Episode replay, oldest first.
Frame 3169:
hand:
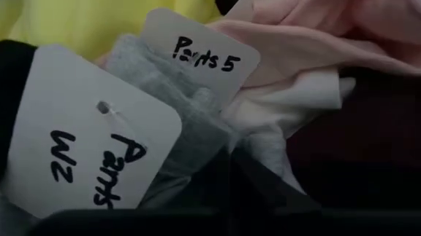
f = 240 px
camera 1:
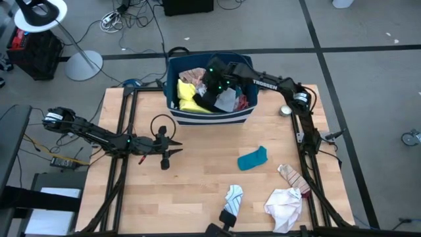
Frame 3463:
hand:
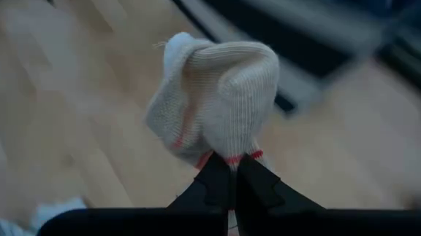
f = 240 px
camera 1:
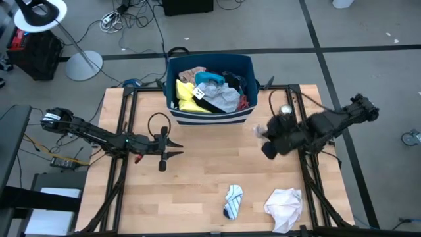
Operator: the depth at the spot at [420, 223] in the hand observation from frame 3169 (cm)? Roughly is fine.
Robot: 4 cm
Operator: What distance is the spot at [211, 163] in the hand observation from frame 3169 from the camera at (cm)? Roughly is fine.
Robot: 9 cm
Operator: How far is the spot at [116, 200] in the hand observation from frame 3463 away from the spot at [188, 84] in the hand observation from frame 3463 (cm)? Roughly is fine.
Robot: 30 cm
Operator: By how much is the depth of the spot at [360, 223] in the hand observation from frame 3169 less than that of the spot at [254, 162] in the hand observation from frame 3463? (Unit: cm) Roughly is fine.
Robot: 5 cm
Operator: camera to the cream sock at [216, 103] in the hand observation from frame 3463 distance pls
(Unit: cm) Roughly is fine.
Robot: 10 cm
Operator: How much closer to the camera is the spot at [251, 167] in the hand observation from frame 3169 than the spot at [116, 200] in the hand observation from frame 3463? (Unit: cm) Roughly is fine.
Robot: 26 cm
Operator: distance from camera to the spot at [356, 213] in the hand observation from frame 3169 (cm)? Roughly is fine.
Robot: 4 cm
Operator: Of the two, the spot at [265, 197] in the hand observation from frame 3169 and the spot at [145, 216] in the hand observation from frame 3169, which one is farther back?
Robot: The spot at [265, 197] in the hand observation from frame 3169
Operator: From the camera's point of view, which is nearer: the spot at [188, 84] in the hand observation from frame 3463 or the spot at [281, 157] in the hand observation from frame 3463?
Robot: The spot at [188, 84] in the hand observation from frame 3463
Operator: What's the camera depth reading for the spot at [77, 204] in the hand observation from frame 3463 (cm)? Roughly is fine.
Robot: 33 cm
